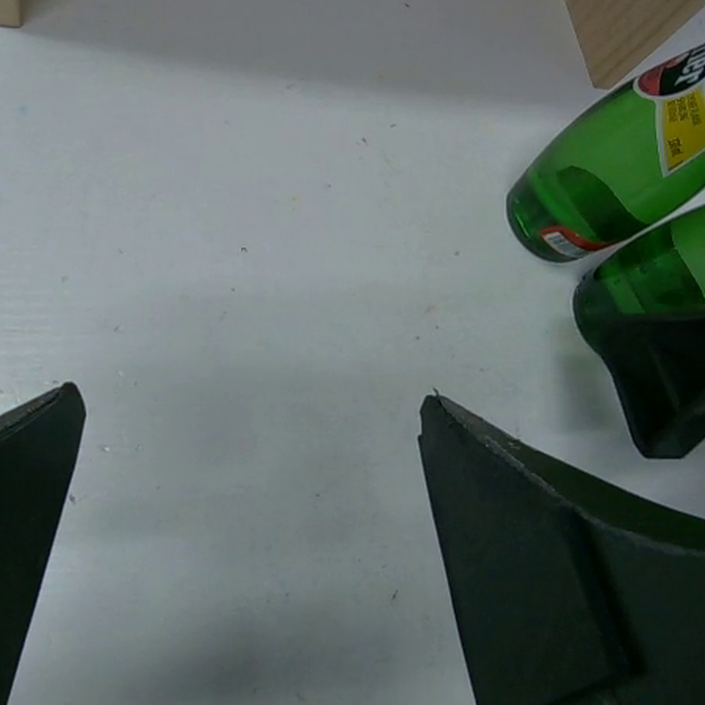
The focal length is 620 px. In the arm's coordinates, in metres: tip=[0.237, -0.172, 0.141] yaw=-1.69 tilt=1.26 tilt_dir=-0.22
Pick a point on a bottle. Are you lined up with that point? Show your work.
Bottle: at (654, 141)
Going straight down, the gripper lands at: (173, 474)
Offset right in the image ≈ 0.190 m
Offset up in the image ≈ 0.143 m
Image right, in the arm's axes = (cos(yaw), sin(yaw)) = (cos(-1.69), sin(-1.69)) = (-0.119, -0.993)
Image up, in the arm's axes = (-sin(yaw), cos(yaw)) = (0.993, -0.119)
Move = offset right × image right + offset up × image up = 0.190 × (-0.119, -0.993) + 0.143 × (0.993, -0.119) = (0.119, -0.206) m
Goal = tip + move = (0.237, -0.172) + (0.119, -0.206) = (0.356, -0.378) m
Distance to move = √(0.119² + (-0.206)²) = 0.238 m
Lined up (within 0.02 m)? 0.238 ≥ 0.02, so no
